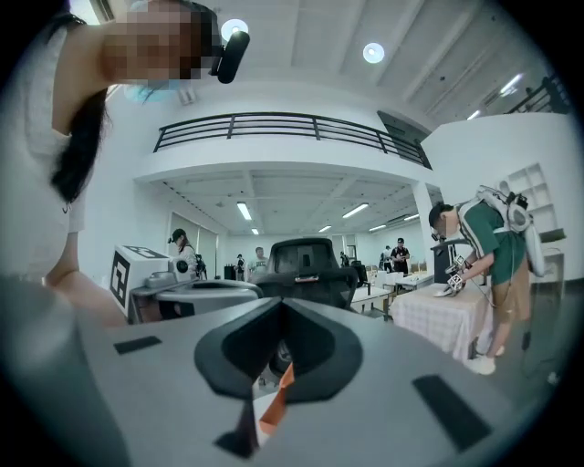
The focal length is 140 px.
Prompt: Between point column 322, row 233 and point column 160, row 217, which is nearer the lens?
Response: It's point column 160, row 217.

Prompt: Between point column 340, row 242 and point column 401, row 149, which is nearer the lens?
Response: It's point column 401, row 149.

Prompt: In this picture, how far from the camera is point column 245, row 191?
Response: Its depth is about 3.02 metres.

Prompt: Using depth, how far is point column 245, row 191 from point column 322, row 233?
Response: They're about 3.85 metres apart.

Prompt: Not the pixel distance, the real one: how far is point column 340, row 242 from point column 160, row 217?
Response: Just about 6.01 metres.

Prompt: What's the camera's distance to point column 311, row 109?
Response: It's about 2.32 metres away.

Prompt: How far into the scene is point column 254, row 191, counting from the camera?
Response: Depth: 2.74 metres.

